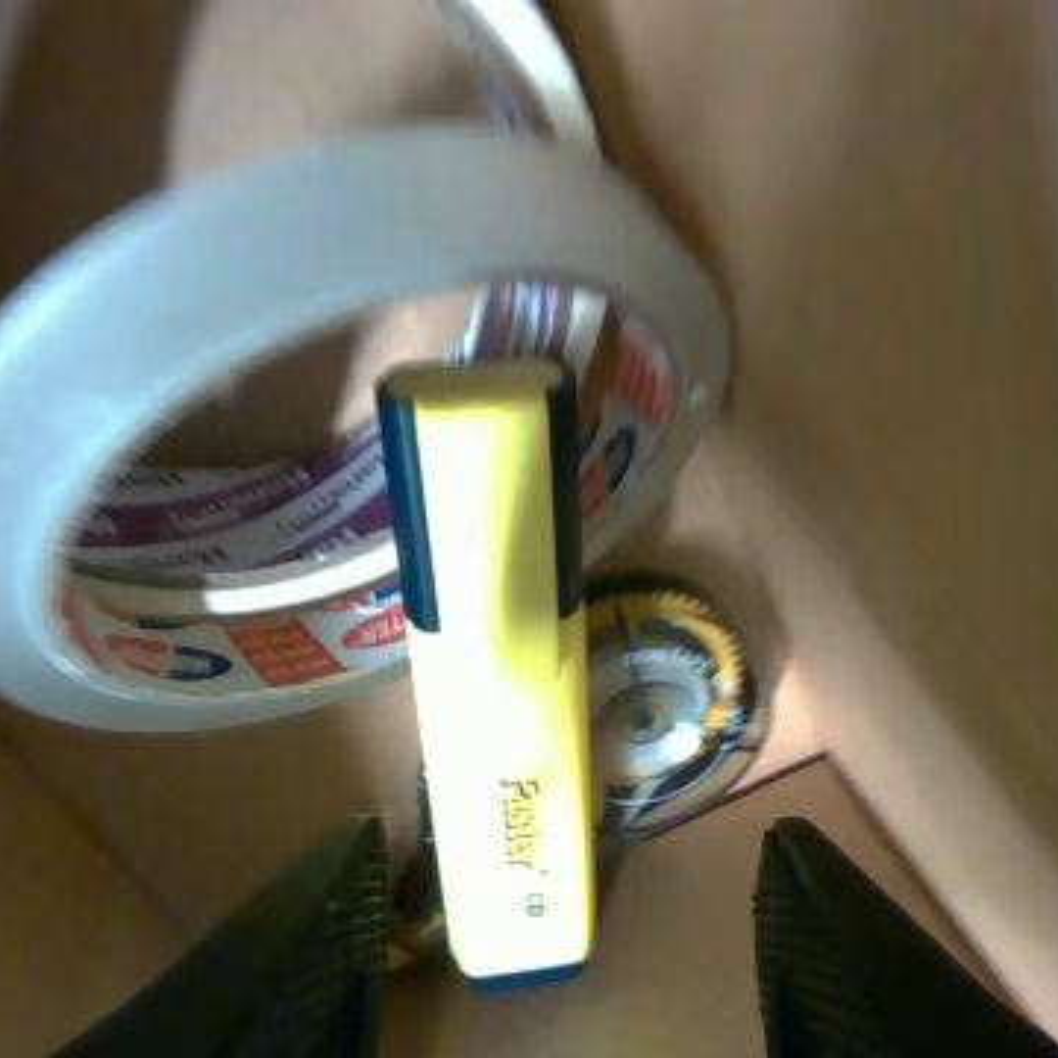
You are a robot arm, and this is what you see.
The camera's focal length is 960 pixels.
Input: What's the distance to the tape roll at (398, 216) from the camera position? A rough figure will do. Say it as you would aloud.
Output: Three inches.
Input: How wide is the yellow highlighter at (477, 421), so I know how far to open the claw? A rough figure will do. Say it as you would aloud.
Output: One inch.
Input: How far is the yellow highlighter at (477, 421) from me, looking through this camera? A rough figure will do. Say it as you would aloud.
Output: Four inches.
